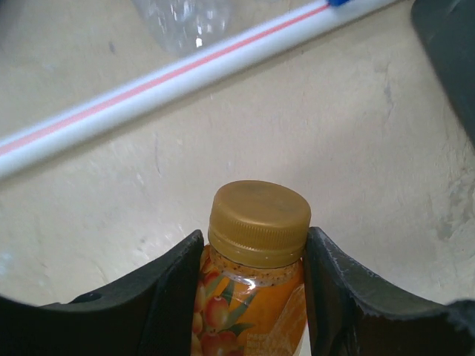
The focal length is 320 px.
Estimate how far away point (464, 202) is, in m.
0.28
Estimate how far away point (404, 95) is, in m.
0.28
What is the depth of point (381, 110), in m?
0.28
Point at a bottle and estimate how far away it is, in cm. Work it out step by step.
Pixel: (186, 22)
Opposite edges: (148, 28), (226, 28)
Size in pixels = 226 - 148 = 78 px
True size ~ 6.5 cm
Depth = focal length * true size / size in pixels = 320 * 6.5 / 78 = 26.7 cm
